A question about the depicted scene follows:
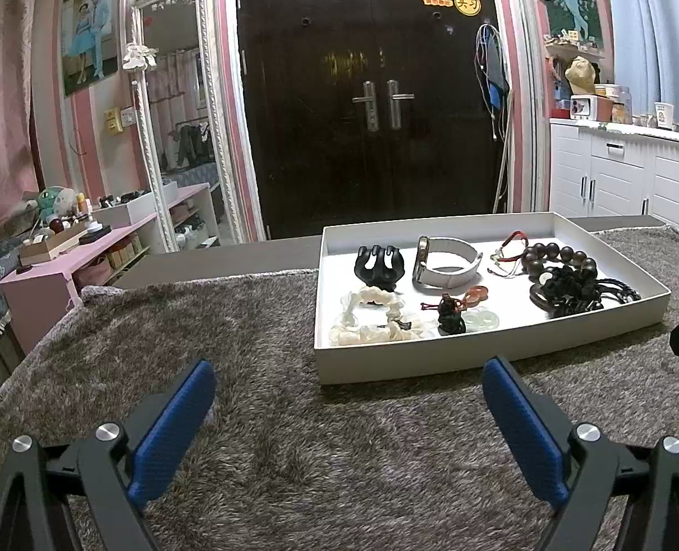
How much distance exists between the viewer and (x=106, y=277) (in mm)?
1210

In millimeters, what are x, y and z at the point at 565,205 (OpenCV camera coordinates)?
(1106, -337, 1416)

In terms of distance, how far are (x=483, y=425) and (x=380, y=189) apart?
179.3 centimetres

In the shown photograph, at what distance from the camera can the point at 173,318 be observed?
33.5cm

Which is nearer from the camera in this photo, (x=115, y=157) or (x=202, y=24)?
(x=202, y=24)

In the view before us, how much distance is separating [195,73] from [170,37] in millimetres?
242

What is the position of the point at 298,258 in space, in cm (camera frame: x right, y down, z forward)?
(-5.4, -2.3, 45.4)

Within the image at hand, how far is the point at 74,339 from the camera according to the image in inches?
11.95

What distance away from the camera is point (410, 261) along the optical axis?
40.0 cm

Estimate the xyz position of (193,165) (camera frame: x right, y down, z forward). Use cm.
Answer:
(-78.8, -58.8, 168.8)

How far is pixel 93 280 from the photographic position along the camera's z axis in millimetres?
1137

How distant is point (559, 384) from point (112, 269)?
1574 millimetres

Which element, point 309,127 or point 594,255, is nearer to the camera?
point 594,255

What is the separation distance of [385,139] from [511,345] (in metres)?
1.73

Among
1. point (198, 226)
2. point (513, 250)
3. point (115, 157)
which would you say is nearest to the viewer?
point (513, 250)

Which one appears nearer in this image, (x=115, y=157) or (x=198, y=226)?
(x=115, y=157)

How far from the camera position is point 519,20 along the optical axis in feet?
4.11

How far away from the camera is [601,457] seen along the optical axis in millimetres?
53

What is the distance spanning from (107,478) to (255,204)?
1868mm

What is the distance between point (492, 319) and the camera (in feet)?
0.89

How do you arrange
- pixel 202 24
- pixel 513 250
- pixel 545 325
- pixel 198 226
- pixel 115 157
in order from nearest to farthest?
pixel 545 325 → pixel 513 250 → pixel 202 24 → pixel 115 157 → pixel 198 226

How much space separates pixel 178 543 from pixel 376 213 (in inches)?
74.89

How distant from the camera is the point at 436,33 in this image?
4.893 ft
